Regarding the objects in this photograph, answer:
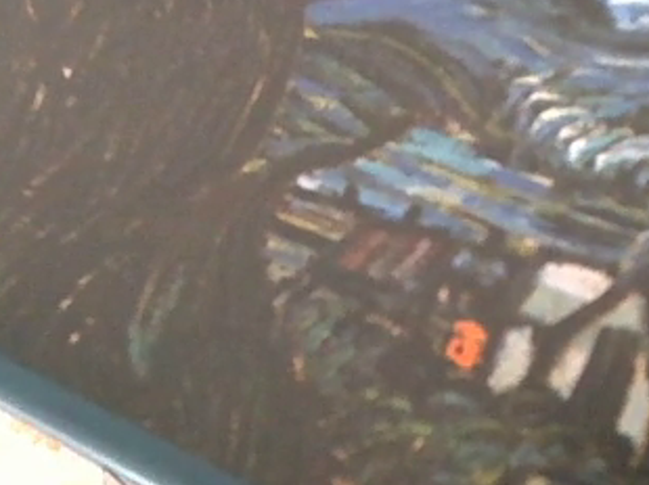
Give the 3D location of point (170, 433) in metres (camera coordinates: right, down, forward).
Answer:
(-0.014, 0.017, 0.076)

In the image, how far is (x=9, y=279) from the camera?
0.089 m

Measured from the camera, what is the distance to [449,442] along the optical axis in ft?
0.214

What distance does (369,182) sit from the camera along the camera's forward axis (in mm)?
76

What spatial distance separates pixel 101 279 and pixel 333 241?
2.4cm

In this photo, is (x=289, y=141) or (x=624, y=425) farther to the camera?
(x=289, y=141)

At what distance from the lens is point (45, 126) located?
0.308 ft

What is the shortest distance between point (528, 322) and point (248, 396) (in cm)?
2.6

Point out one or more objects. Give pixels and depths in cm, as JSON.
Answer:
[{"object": "painted lid", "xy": [614, 193], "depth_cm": 6.6}]

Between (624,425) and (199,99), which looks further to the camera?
(199,99)

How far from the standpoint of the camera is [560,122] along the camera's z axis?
0.070m

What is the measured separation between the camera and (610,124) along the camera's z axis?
0.068 m

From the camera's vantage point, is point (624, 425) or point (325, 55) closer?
point (624, 425)

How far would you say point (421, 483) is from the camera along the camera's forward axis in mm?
65

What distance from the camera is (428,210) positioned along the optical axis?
0.073 metres

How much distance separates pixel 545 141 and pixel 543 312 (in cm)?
1.5

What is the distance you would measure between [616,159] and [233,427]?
0.133 feet

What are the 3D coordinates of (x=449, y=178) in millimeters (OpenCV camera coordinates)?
(11, -6, 73)
